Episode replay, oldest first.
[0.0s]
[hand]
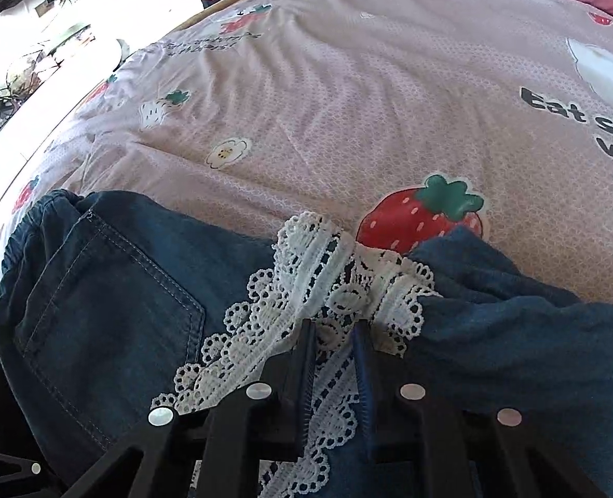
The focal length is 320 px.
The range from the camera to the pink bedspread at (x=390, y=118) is 190 mm.
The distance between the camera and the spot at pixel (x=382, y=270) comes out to 107 mm.
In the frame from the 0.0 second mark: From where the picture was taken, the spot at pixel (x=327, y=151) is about 191 mm away.
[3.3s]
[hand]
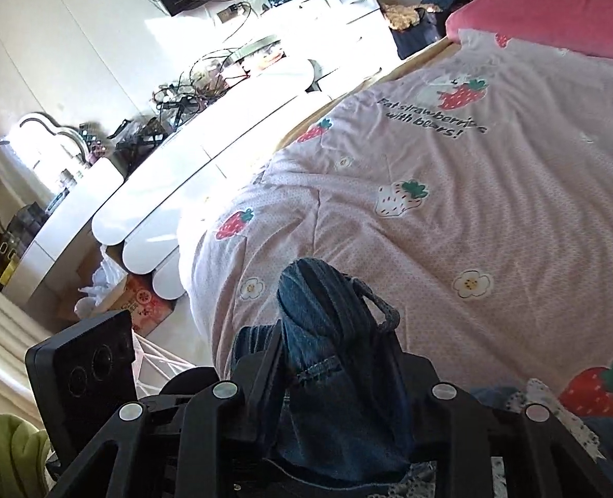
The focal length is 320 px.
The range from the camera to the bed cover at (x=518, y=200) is 267 mm.
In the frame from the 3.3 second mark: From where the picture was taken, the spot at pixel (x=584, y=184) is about 227 mm away.
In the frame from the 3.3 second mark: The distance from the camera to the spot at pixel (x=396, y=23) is 1303 mm.
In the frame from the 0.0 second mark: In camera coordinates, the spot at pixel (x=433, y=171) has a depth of 160 mm.
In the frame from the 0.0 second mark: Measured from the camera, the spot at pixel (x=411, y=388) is 71 mm away.
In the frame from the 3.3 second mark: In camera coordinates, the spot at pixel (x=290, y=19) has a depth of 1188 mm.
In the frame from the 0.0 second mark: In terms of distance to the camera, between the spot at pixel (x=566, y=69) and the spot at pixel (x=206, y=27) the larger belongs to the spot at pixel (x=206, y=27).
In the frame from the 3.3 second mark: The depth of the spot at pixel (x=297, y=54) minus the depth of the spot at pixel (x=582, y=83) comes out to 974 mm.
